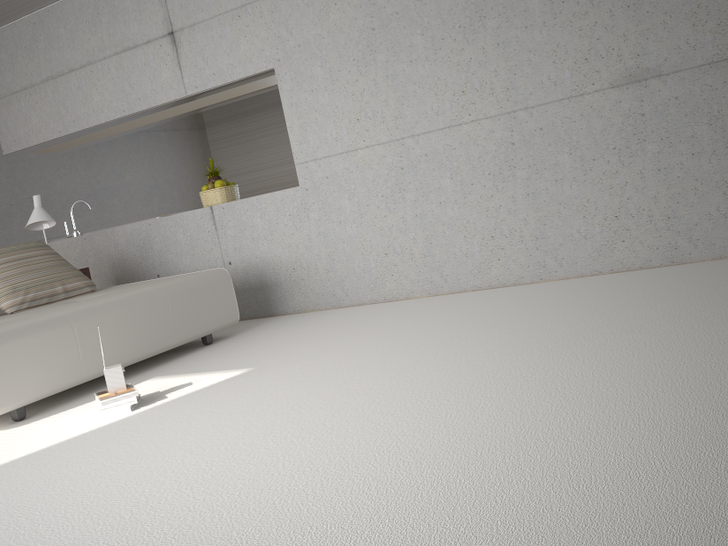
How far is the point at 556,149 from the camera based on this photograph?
5131 mm

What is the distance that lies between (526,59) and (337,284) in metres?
2.27

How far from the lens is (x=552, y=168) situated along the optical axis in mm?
5164

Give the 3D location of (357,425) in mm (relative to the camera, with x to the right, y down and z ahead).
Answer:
(-23, 568, 2954)

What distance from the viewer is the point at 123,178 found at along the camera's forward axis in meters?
10.4

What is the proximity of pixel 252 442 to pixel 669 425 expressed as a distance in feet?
5.05

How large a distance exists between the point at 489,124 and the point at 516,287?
3.76ft

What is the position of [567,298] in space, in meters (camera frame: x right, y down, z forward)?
(1.20, 0.15, 4.56)

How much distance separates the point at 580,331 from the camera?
366 centimetres

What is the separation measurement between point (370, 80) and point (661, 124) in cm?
210

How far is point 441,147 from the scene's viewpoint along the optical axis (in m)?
5.54

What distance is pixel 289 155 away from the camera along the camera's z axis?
11160mm

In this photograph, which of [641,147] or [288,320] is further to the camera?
[288,320]

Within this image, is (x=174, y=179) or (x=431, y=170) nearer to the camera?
(x=431, y=170)

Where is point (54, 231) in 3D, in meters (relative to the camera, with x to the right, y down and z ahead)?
(-3.66, -0.49, 9.39)

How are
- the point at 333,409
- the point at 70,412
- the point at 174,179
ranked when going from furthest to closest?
the point at 174,179 > the point at 70,412 > the point at 333,409

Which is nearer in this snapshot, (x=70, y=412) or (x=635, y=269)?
(x=70, y=412)

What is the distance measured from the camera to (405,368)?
3.68 m

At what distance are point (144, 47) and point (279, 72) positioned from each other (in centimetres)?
144

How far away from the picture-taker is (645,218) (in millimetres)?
4927

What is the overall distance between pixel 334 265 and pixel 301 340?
121 centimetres

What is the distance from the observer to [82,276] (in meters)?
6.27

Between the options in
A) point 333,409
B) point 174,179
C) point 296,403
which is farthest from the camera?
point 174,179
